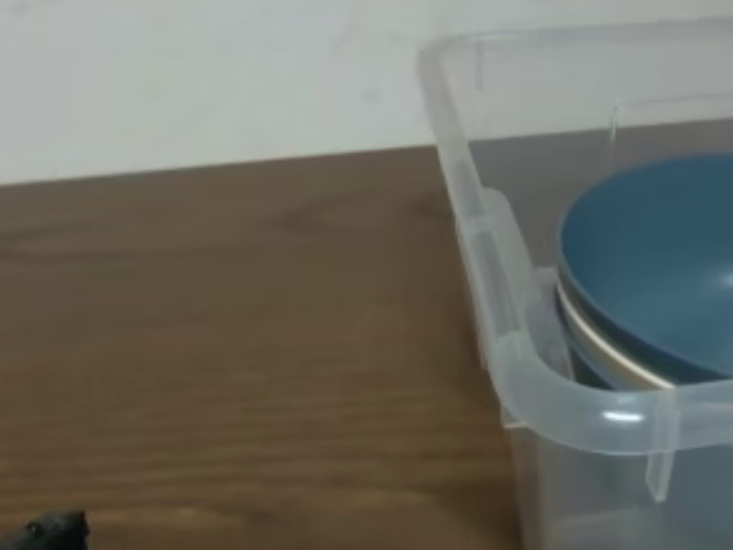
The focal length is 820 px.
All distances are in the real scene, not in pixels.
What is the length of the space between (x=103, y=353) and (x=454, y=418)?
189mm

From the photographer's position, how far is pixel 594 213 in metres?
0.314

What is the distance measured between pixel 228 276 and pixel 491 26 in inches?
10.33

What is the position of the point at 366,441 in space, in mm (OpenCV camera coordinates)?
(1, 72, 355)

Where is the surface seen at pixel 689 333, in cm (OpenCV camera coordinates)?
(13.3, 2.4, 32.1)

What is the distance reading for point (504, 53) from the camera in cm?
38.2

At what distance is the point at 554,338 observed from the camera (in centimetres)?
19.2

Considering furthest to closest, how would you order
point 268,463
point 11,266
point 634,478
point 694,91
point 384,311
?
1. point 11,266
2. point 384,311
3. point 694,91
4. point 268,463
5. point 634,478

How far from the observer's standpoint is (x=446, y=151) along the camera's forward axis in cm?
27.3

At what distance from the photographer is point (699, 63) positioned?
387mm

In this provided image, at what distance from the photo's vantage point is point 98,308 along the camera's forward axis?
471mm

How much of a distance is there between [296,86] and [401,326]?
0.821 ft

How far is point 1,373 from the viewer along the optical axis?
430mm

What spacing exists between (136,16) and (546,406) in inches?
19.57

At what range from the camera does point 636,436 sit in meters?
0.155

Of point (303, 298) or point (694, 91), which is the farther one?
point (303, 298)

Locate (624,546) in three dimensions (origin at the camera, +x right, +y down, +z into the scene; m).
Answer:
(0.063, 0.067, 0.194)

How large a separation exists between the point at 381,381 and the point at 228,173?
279mm

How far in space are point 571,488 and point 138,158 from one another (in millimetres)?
511

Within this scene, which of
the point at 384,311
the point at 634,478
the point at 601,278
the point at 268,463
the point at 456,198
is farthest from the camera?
the point at 384,311

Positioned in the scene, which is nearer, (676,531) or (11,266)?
(676,531)

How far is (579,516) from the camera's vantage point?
19.3 centimetres

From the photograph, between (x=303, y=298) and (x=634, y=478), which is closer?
(x=634, y=478)
